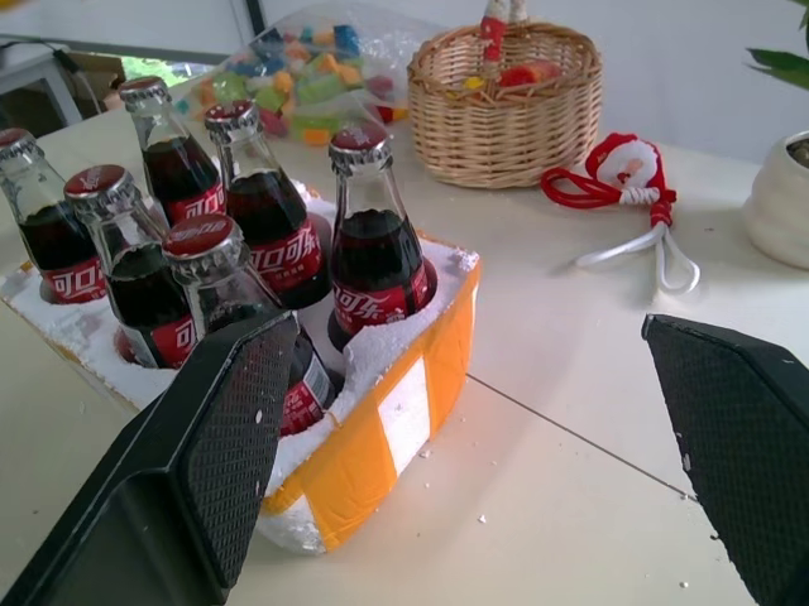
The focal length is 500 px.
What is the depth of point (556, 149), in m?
0.476
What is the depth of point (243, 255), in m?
0.177
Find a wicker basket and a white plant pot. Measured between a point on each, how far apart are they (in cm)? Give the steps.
Wicker basket: pixel (493, 138), depth ≈ 46.0 cm
White plant pot: pixel (776, 208), depth ≈ 37.7 cm
Gap across the image ≈ 21.6 cm
Depth gap = 46.0 - 37.7 = 8.3 cm
Straight-line distance = √(gap across the image² + depth gap²) = √(21.6² + 8.3²) = 23.1 cm
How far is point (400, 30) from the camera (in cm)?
61.8
